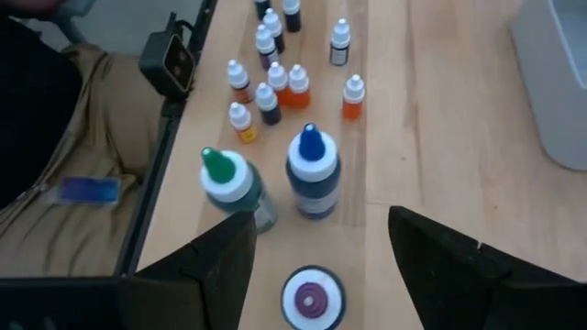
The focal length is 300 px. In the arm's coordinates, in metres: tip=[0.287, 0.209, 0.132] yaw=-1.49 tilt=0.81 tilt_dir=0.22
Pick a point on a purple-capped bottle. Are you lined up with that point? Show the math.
Purple-capped bottle: at (313, 296)
Spot straight below the gripper: (333, 263)
Gap right in the image ≈ -0.008 m
Gap up in the image ≈ -0.026 m
Image right, in the arm's axes = (cos(yaw), sin(yaw)) = (cos(-1.49), sin(-1.49)) = (0.081, -0.997)
Image up, in the arm's axes = (-sin(yaw), cos(yaw)) = (0.997, 0.081)
Move = gap right * image right + gap up * image up = -0.008 * (0.081, -0.997) + (-0.026) * (0.997, 0.081) = (-0.027, 0.006) m
New position = tip + move = (0.287, 0.209) + (-0.027, 0.006) = (0.260, 0.215) m
Distance to move = sqrt((-0.027)^2 + 0.006^2) = 0.028 m
Lined up (within 0.02 m)? 0.028 >= 0.02, so no
